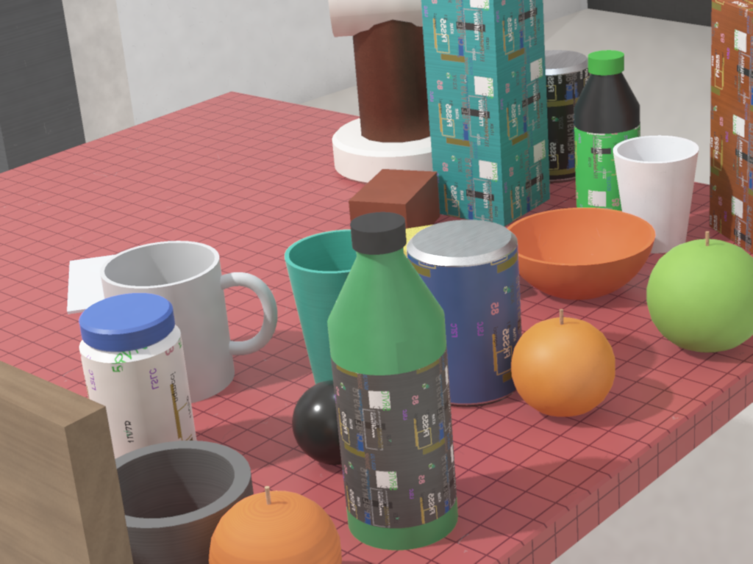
What distance is there between the bowl at x=582, y=246 and the jar at x=137, y=370?
[a] 29.7 cm [b] 43.9 cm
=> [b]
How far is the bowl at x=582, y=246 from where the picture was taken?
[a] 119.4 cm [b] 58.1 cm
=> [a]
How far away from the viewer does the cup at x=658, y=184 sit?
[a] 256.7 cm [b] 117.7 cm
=> [b]
